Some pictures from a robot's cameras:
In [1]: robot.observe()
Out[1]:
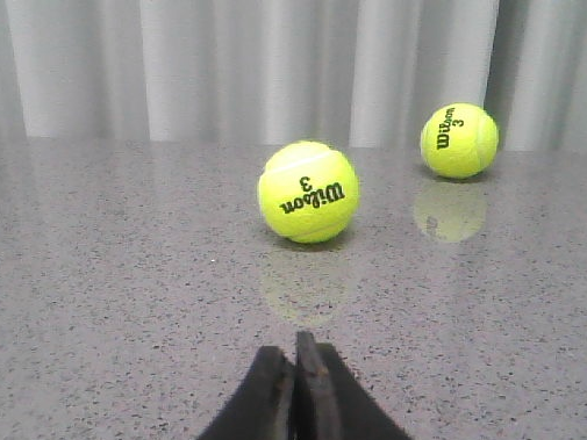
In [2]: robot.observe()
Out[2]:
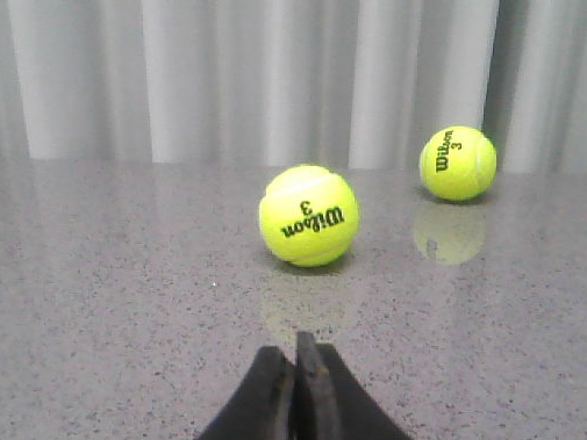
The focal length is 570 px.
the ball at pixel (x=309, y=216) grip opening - 67 millimeters
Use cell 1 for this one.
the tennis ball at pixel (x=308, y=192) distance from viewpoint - 360 millimeters
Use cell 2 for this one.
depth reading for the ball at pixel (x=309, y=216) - 364 millimeters
